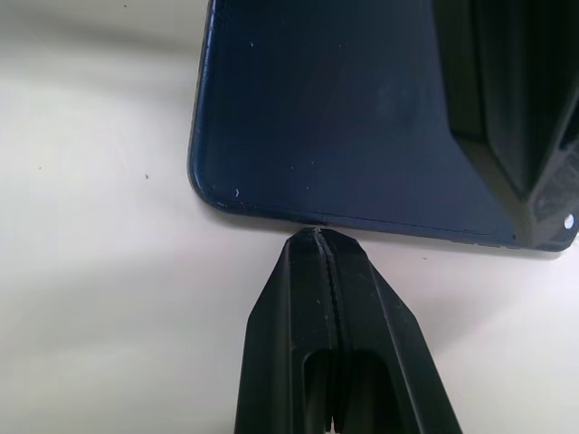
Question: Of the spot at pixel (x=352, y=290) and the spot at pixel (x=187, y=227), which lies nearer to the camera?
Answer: the spot at pixel (x=352, y=290)

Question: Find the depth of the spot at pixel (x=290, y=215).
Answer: 97 mm

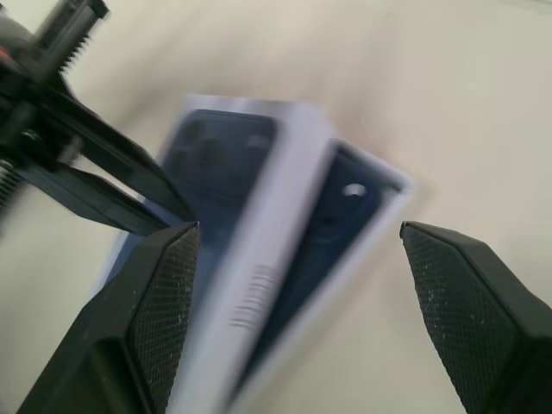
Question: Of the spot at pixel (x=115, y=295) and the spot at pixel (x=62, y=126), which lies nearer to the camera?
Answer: the spot at pixel (x=115, y=295)

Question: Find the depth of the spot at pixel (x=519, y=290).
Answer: 64 mm

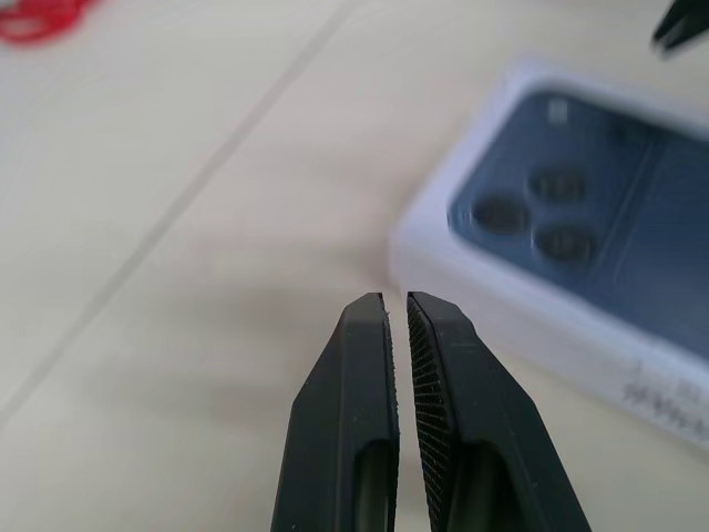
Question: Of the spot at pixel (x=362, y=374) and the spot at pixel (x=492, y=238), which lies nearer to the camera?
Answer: the spot at pixel (x=362, y=374)

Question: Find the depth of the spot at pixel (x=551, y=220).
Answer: 139 mm

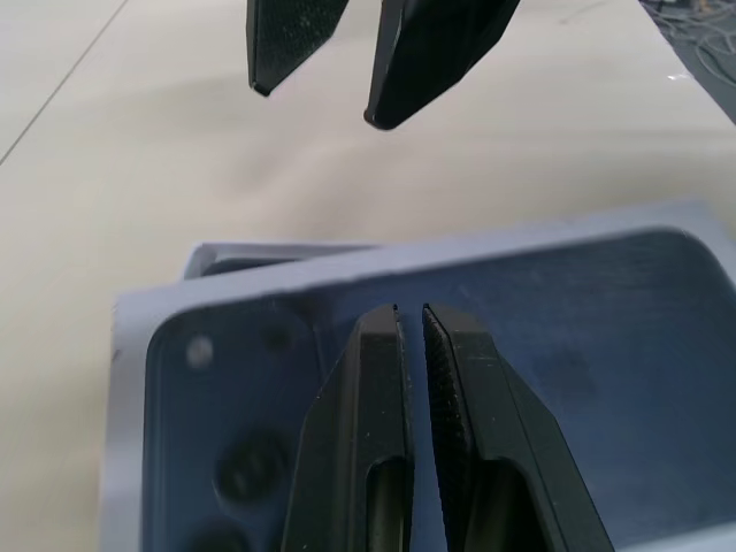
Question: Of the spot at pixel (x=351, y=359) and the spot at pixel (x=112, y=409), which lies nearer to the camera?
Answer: the spot at pixel (x=351, y=359)

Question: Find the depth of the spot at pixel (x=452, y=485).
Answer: 68 mm

